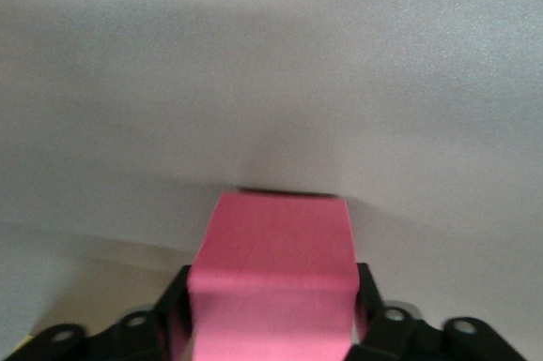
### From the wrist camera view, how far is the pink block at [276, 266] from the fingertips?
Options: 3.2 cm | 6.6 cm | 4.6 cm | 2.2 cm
3.2 cm

